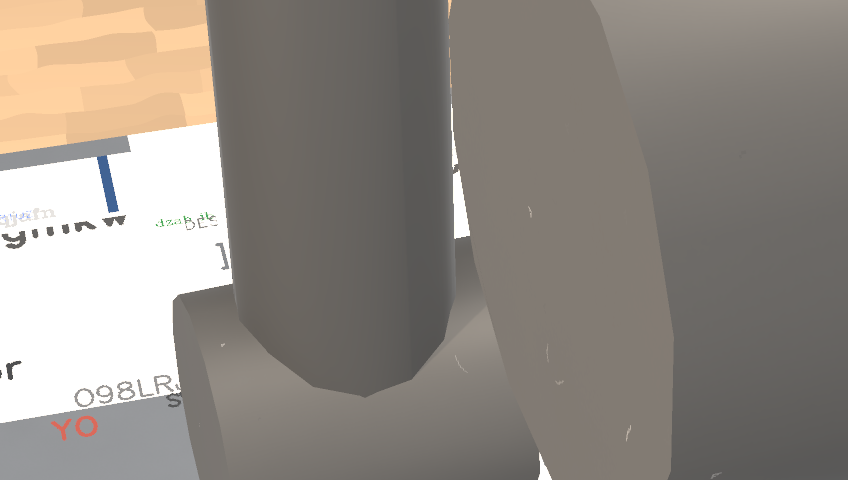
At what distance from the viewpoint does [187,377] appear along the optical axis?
807 millimetres

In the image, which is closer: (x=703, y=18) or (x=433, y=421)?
(x=703, y=18)

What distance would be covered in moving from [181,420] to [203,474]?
0.170 meters

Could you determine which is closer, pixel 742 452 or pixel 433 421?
pixel 742 452

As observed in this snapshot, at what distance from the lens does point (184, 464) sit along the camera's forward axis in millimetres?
969

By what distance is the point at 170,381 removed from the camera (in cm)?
100.2

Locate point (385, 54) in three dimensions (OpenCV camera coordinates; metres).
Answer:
(-0.012, -0.057, 0.682)

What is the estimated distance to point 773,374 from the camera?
11.91 inches

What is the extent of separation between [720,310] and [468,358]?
47.0 centimetres

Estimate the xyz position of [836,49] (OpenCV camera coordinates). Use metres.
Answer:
(0.056, -0.026, 0.301)

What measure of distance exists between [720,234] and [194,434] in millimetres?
547

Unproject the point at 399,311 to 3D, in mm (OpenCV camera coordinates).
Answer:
(-8, 24, 739)

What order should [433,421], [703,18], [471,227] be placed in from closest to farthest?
[703,18], [471,227], [433,421]

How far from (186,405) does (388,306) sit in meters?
0.127

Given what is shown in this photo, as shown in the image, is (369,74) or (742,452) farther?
(369,74)

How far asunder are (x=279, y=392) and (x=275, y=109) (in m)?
0.108

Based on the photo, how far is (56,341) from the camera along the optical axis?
3.337 ft

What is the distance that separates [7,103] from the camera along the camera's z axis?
2207 mm

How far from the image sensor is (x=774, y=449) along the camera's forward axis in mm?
310

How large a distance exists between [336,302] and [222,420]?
57 mm

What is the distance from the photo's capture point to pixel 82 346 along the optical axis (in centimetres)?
101.5

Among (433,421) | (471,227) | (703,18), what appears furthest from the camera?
(433,421)

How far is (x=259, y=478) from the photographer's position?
29.41 inches
